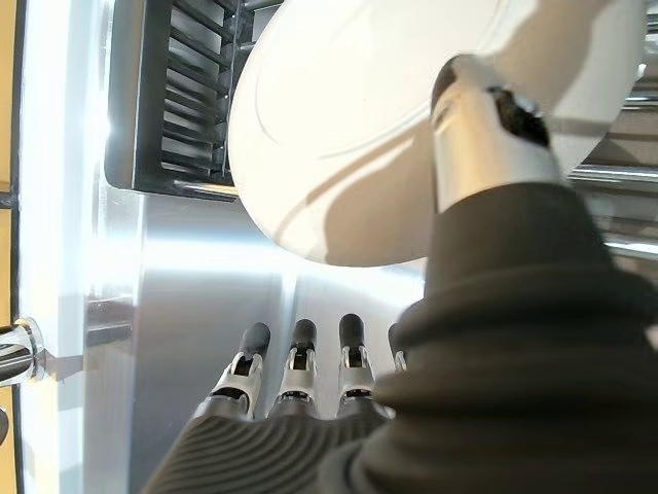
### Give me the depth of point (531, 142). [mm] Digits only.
67

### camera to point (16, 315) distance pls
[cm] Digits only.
25.5

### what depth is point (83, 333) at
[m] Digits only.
0.245

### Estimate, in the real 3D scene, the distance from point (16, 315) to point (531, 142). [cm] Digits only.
35.7

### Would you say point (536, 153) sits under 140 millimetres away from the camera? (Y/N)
Y.

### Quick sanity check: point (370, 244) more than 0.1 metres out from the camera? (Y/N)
Y.

